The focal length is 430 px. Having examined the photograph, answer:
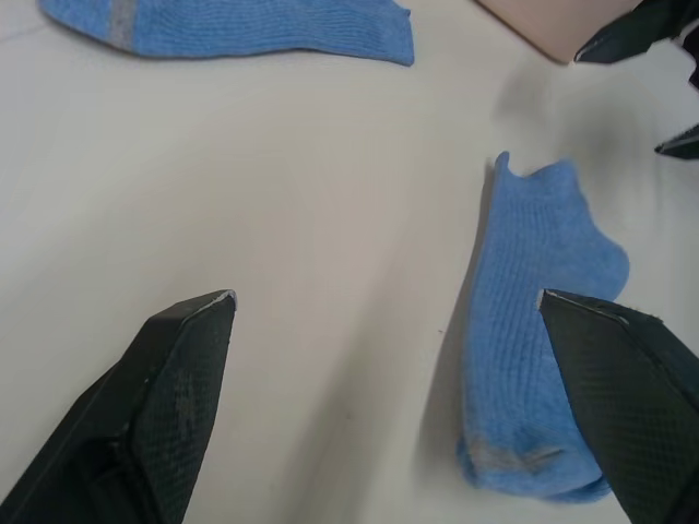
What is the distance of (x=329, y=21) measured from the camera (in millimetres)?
248

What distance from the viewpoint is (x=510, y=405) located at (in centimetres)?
15.6

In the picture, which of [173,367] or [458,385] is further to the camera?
[458,385]

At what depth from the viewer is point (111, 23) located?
0.576 feet

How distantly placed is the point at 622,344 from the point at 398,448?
0.290 feet

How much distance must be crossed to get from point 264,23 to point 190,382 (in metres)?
0.21

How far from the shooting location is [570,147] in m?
0.30

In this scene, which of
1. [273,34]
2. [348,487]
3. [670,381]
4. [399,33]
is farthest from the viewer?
[399,33]

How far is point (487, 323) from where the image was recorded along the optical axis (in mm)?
175

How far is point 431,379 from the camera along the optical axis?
0.16 m

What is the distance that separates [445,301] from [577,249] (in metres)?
0.10

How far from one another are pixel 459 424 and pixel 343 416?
0.04 m

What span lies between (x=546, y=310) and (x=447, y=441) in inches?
2.84

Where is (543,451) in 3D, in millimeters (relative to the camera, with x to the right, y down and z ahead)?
(66, 65, 146)

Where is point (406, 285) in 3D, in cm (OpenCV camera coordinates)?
(2.3, 1.0, 17.6)

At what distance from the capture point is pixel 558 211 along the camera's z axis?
0.24 metres

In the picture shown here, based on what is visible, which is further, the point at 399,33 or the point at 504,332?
the point at 399,33

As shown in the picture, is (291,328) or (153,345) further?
(291,328)

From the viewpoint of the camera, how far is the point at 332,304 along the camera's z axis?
15.7cm

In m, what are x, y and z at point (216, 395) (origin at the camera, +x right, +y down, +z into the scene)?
(-0.027, 0.027, 0.087)

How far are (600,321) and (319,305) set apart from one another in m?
0.10

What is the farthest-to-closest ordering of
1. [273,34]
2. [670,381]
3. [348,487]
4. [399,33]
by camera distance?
[399,33], [273,34], [348,487], [670,381]

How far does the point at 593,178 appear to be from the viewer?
0.963 ft
